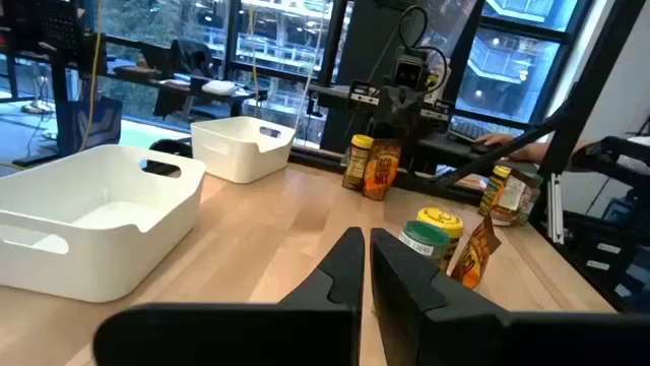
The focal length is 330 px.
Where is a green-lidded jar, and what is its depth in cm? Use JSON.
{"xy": [423, 237], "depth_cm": 29.5}
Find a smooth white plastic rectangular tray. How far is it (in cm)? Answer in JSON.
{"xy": [98, 217], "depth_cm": 40.2}
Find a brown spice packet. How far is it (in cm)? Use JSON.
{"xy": [483, 243], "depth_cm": 31.4}
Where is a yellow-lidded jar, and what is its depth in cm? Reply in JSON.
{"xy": [432, 215], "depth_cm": 34.5}
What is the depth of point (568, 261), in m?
0.563
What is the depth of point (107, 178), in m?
0.423
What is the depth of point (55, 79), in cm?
228.0
